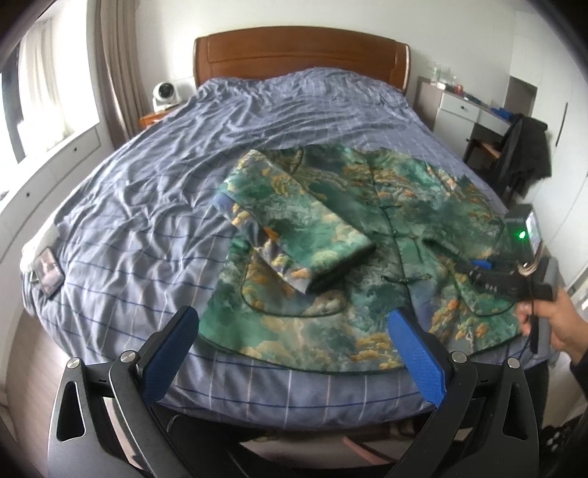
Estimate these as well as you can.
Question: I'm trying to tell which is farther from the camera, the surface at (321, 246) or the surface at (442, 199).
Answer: The surface at (442, 199).

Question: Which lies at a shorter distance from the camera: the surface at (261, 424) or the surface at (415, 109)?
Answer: The surface at (261, 424).

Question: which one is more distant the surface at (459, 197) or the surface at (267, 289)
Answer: The surface at (459, 197).

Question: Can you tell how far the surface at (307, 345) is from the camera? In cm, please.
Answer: About 25.0 centimeters.

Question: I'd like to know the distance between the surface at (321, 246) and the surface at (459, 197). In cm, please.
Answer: About 36.6 centimeters.

